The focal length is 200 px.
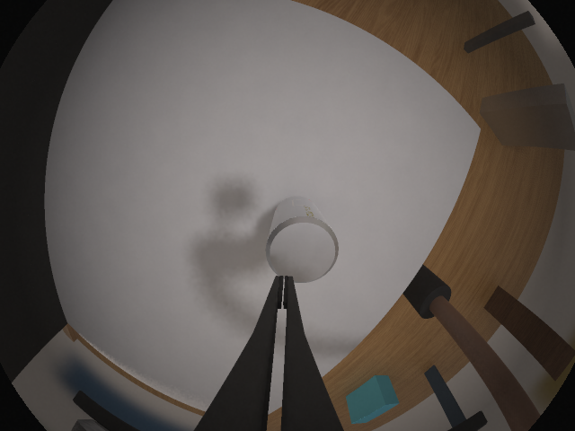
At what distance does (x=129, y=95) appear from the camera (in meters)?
0.236

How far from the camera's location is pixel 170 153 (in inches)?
10.46

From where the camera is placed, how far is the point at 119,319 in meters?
0.363

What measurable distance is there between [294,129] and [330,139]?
52 millimetres

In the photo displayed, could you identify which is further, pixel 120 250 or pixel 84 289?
pixel 84 289

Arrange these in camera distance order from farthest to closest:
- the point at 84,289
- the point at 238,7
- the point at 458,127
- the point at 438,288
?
the point at 84,289 → the point at 438,288 → the point at 458,127 → the point at 238,7

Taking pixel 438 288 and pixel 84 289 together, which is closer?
pixel 438 288

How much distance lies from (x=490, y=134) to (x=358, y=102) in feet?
6.561

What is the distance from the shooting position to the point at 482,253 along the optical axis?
4.377 ft

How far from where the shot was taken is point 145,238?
0.987 feet

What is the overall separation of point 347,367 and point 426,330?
3.099 ft

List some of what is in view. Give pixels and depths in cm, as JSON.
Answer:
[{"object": "can", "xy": [301, 241], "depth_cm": 17.0}]

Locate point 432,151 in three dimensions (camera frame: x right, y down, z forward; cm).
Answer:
(24.2, -10.7, 26.3)

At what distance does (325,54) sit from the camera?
22.9cm

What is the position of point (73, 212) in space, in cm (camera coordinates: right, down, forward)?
(-52.2, -0.8, 28.9)

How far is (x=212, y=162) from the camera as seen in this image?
271mm

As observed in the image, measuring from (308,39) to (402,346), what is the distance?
248.0 centimetres

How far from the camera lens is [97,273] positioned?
0.327 metres
